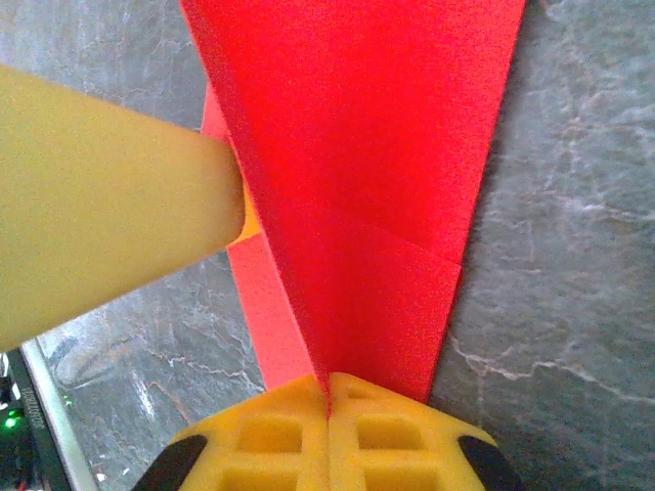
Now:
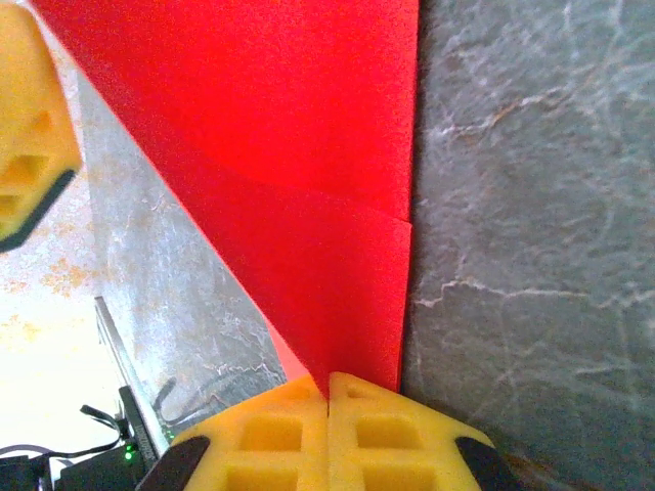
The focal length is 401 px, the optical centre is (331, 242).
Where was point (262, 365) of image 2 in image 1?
[241, 374]
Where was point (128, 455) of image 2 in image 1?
[10, 422]
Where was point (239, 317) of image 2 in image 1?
[218, 314]
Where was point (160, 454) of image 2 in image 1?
[53, 425]
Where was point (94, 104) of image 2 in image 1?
[22, 1]
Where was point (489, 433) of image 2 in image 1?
on the gripper
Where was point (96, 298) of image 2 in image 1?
out of view
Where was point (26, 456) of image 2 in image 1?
out of view
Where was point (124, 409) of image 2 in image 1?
[8, 369]
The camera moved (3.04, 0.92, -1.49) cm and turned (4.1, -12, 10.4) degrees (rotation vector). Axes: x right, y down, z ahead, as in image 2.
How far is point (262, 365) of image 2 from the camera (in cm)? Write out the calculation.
Same point in image 1: (241, 374)
Lens distortion: small
Corrected for the turn = (241, 374) rotated by (-4.1, 12, -10.4) degrees = (353, 411)
Disparity in x = 353 - 262 = 91 px
Pixels from centre = 353 - 331 = 22 px
Depth = (focal length * move right - pixels from centre * move ahead) / disparity = (401 * 3.04 - 22 * (-1.49)) / 91 = (1219.04 - (-32.78)) / 91 = 1251.82 / 91 = 13.8 cm
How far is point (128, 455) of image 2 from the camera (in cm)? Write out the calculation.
Same point in image 1: (10, 422)
Lens distortion: small
Corrected for the turn = (10, 422) rotated by (-4.1, 12, -10.4) degrees = (155, 477)
Disparity in x = 155 - 128 = 27 px
Pixels from centre = 155 - 331 = -176 px
Depth = (focal length * move right - pixels from centre * move ahead) / disparity = (401 * 3.04 - (-176) * (-1.49)) / 27 = (1219.04 - 262.24) / 27 = 956.8 / 27 = 35.4 cm
